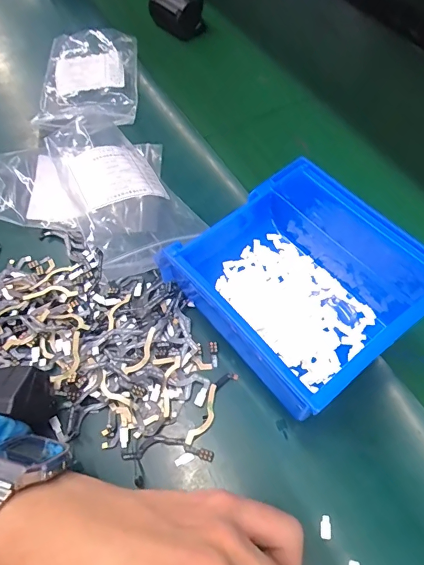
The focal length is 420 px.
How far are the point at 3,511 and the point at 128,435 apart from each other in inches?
3.29

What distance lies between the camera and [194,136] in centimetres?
38.3

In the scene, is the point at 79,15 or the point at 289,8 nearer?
the point at 289,8

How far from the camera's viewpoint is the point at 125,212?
1.121ft

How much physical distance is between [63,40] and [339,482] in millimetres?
497

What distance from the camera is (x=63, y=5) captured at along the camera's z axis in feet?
1.997

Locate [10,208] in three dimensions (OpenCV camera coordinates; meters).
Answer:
(-0.161, -0.060, 0.333)

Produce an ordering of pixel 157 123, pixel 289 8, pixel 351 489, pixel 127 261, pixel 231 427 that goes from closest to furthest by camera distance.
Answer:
pixel 351 489, pixel 231 427, pixel 127 261, pixel 157 123, pixel 289 8

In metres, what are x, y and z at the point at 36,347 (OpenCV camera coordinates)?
(-0.117, 0.044, 0.277)

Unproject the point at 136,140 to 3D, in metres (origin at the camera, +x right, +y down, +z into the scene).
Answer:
(-0.070, -0.132, 0.386)

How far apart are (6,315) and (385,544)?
267 millimetres

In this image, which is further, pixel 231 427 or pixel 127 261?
pixel 127 261

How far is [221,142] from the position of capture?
1.475 feet

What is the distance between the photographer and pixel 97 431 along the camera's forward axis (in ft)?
0.823

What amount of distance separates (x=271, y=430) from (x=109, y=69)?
1.251 ft

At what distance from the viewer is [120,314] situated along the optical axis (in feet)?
0.937

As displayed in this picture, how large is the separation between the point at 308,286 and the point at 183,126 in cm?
20.2

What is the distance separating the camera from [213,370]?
0.266 meters

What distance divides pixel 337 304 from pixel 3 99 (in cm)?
41.0

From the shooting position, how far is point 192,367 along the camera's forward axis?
0.267 m

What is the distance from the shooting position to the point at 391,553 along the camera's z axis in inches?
8.28

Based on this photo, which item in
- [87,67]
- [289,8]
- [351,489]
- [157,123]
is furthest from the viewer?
[289,8]

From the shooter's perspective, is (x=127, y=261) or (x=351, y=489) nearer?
(x=351, y=489)
